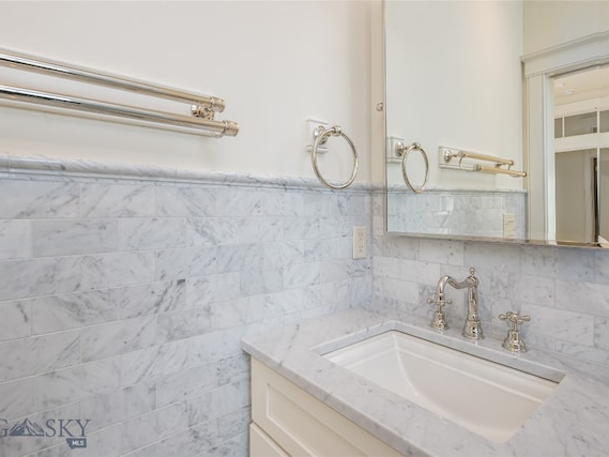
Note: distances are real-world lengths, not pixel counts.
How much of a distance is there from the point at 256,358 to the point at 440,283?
543mm

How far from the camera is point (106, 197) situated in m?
0.70

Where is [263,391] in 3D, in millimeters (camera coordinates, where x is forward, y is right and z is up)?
(845, -105, -418)

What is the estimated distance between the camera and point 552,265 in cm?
80

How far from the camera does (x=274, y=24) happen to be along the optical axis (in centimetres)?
97

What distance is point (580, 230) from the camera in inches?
28.7

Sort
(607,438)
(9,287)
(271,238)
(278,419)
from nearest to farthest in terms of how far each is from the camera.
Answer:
(607,438), (9,287), (278,419), (271,238)

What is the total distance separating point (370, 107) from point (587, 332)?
36.7 inches

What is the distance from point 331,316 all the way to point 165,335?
0.52 metres

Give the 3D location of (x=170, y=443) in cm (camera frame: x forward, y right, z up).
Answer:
(79, -32, -52)

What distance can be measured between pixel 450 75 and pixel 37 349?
129 cm

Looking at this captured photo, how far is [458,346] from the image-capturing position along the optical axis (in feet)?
2.85

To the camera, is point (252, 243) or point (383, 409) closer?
point (383, 409)

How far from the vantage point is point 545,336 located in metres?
0.81

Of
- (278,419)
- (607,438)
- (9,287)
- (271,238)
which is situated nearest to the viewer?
(607,438)

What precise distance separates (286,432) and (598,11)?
46.2 inches

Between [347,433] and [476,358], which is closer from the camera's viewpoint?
[347,433]

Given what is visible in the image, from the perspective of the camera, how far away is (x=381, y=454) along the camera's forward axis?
1.82 ft

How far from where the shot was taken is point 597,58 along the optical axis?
28.3 inches

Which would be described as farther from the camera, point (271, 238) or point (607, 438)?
point (271, 238)

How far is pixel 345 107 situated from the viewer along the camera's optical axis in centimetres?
116

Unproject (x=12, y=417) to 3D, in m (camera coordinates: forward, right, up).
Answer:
(0.62, -0.55, -0.36)

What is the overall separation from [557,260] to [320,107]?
786mm
